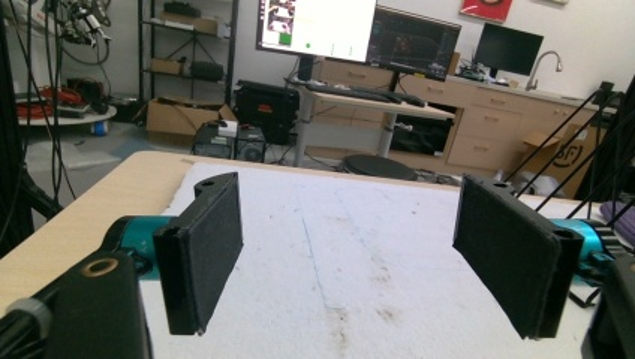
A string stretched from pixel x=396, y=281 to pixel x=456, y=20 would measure 3577 millimetres.
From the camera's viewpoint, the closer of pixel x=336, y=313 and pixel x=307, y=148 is pixel x=336, y=313.
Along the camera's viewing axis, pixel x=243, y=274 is 240 millimetres out.
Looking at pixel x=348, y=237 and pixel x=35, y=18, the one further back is pixel x=35, y=18.
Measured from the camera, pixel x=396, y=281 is 261 millimetres away.
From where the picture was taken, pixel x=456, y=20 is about 3165 millimetres away.
